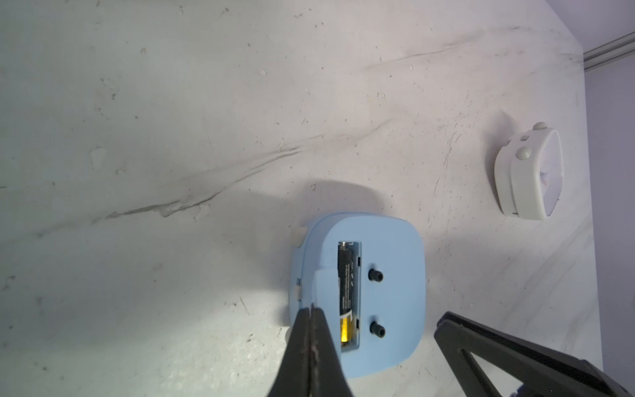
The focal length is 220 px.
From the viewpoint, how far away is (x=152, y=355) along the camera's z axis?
0.118m

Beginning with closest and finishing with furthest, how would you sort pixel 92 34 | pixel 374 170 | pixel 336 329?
pixel 336 329 < pixel 92 34 < pixel 374 170

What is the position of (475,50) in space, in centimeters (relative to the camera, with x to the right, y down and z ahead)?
(21.1, -17.5, 28.7)

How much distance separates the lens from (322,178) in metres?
0.170

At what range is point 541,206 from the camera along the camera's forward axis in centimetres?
24.8

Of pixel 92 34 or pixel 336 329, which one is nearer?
pixel 336 329

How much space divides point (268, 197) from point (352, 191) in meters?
0.070

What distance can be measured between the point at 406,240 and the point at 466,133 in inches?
7.42

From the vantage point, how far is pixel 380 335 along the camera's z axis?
13.2cm

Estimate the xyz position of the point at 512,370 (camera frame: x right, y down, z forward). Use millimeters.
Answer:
(116, 94, 128)

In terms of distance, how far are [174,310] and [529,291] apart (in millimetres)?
423

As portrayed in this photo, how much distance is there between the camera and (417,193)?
8.55 inches

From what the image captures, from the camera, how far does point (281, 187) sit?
0.511 ft

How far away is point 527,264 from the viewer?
1.013ft

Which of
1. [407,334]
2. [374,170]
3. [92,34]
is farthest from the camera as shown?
[374,170]

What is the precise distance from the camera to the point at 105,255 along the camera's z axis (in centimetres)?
11.2

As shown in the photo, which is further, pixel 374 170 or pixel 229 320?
pixel 374 170

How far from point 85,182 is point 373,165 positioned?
7.35 inches

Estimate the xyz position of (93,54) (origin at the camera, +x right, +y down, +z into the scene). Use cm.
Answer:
(-11.4, -6.9, 11.6)

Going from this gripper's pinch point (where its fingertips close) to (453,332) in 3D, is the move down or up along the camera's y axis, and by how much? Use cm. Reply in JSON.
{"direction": "down", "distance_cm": 3.6}

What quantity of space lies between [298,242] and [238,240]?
39 millimetres

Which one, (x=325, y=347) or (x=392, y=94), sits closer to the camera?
(x=325, y=347)

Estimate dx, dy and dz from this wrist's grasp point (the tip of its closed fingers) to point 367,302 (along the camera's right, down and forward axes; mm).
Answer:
(33, 10, 40)

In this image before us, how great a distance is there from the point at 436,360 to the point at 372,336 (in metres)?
0.133

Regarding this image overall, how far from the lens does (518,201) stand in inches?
10.22

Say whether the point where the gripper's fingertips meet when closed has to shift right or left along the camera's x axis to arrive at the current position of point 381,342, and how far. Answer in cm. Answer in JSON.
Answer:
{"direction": "right", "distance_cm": 4.3}

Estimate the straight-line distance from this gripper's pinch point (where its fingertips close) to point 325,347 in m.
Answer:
0.025
